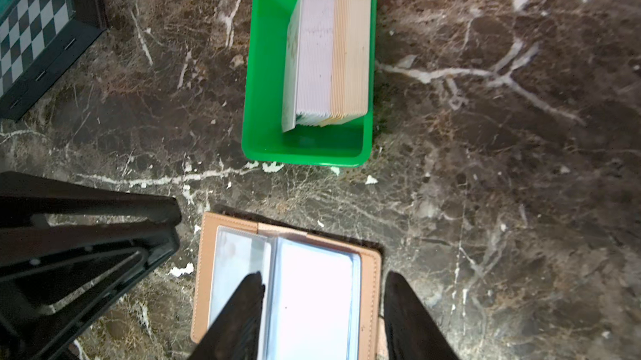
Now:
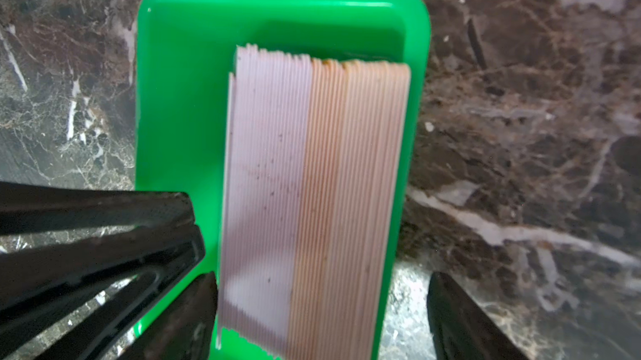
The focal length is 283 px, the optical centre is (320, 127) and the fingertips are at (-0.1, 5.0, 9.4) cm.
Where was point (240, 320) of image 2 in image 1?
[305, 100]
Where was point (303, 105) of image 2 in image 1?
out of view
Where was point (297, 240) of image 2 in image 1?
[332, 51]
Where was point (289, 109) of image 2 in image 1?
out of view
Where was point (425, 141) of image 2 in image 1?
[389, 40]
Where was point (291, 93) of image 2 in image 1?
out of view
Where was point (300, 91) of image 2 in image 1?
out of view
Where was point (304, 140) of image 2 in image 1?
[333, 8]
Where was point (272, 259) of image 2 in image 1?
[321, 65]
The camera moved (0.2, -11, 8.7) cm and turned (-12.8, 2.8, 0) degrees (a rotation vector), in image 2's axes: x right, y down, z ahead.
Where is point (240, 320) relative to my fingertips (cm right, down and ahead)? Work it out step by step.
Match in image 1: (305, 100)
Lens distortion: small
Corrected for the turn = (305, 100) rotated by (12.8, -2.8, 0) degrees = (290, 33)
Parallax in y = 33 - 320 = -287 px
Pixels from centre = 33 - 127 = -94 px
Depth = (focal length · move down - pixels from centre · move ahead) / parallax = (283 · (-11) - (-94) · 8.7) / (-287) = (-3113 - (-817.8)) / (-287) = -2295.2 / (-287) = 8.0 cm
Right of the camera ≈ -2.3 cm
Down from the camera ≈ 5.1 cm
Offset = (right, down, depth) - fingertips = (-2.3, 5.1, 8.0) - (-0.1, 5.0, 9.4) = (-2.2, 0.1, -1.4) cm
Between the fingers? maybe
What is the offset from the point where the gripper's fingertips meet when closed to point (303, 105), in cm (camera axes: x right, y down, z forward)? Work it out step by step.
Match in image 1: out of view, so can't triangulate
Depth by eye ≈ 7.4 cm
Right of the camera = (x - centre x) · depth / focal length = (303 - 320) · 7.4 / 283 = -0.4 cm
Down from the camera = (y - centre y) · depth / focal length = (105 - 127) · 7.4 / 283 = -0.6 cm
Offset = (right, down, depth) - fingertips = (-0.4, -0.6, 7.4) - (-0.1, 5.0, 9.4) = (-0.3, -5.6, -2.0) cm
Between the fingers? no
